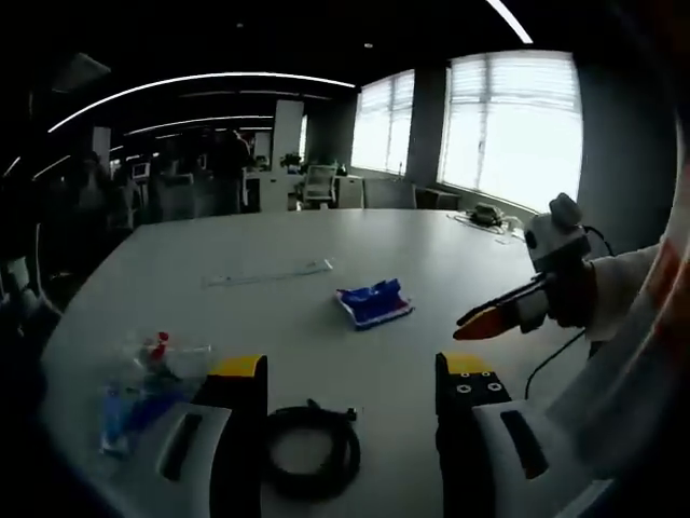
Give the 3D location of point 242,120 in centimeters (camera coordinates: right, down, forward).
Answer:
(-281.8, -349.9, 459.2)

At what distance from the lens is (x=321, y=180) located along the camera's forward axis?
10.773 ft

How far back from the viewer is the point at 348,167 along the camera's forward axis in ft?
14.739

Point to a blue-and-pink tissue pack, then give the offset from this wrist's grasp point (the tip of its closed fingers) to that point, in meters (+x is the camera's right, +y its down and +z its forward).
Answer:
[373,304], offset (0.042, 0.036, 0.282)

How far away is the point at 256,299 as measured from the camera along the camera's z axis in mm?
401

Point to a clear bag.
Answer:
(146, 386)

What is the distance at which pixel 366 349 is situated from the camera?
0.321m

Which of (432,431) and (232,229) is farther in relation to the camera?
(232,229)

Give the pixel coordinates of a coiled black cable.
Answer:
(314, 450)

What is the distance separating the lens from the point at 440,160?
2.502 m

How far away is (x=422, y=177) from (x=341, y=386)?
2997mm

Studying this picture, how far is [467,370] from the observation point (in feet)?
0.274

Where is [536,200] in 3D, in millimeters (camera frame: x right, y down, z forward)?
(1743, -536, 1583)

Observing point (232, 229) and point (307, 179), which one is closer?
point (232, 229)

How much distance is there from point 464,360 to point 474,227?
4.244 feet

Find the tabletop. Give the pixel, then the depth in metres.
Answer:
(325, 313), 0.392 metres

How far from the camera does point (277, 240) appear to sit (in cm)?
68.6

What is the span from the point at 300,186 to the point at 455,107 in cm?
248.2

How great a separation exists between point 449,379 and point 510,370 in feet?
1.048

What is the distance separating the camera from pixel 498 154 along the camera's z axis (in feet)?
6.070
